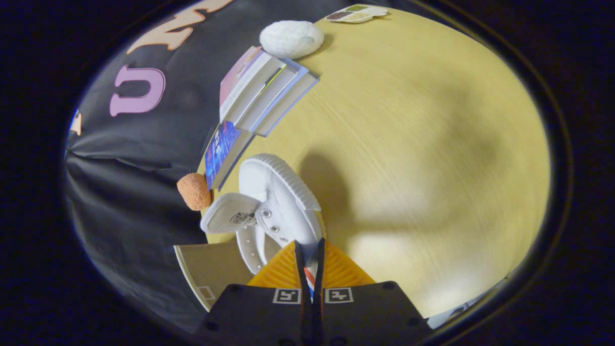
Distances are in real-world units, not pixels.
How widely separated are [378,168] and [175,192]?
36.25 inches

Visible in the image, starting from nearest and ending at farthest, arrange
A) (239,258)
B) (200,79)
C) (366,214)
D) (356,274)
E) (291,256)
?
(356,274), (291,256), (366,214), (239,258), (200,79)

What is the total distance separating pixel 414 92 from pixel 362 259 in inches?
9.95

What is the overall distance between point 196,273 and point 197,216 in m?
0.596

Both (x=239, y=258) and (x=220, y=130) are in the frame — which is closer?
(x=239, y=258)

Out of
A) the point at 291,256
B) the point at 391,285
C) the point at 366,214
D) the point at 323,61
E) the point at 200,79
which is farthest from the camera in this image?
the point at 200,79

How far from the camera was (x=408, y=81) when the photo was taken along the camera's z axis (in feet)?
0.485

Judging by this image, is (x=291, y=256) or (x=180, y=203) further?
(x=180, y=203)

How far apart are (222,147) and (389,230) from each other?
1.343 feet

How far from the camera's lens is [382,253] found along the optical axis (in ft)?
0.555

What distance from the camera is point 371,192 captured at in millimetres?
182

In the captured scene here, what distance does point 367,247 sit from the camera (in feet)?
0.599

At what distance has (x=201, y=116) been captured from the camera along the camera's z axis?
57.0 centimetres

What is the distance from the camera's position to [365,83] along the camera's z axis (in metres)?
0.189

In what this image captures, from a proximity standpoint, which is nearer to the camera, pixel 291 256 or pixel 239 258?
pixel 291 256

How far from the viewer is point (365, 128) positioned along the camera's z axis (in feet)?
0.615

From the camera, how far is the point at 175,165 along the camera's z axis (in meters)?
0.705

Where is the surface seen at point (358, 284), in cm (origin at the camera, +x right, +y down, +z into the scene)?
(2.9, 7.3, 7.1)

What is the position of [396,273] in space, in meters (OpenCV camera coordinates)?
(0.115, 0.147, 0.152)

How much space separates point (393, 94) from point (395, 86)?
1.7 cm

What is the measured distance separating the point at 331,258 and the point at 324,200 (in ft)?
0.406

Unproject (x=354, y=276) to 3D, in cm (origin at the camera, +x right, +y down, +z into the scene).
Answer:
(2.8, 7.2, 8.0)

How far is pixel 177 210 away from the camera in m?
0.635
